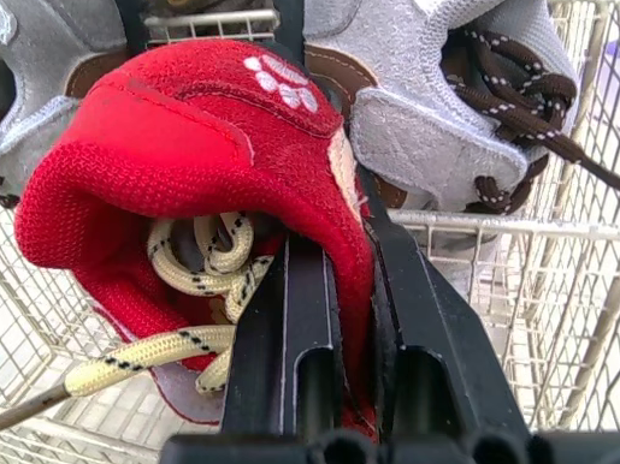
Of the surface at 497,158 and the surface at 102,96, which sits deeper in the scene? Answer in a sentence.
The surface at 497,158 is more distant.
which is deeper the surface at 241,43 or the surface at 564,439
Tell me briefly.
The surface at 241,43.
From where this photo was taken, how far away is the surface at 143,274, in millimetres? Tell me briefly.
Approximately 95 millimeters.
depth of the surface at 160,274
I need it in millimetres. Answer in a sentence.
It's 93 millimeters away.
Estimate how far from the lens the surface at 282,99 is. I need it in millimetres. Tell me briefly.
Looks like 85 millimeters.
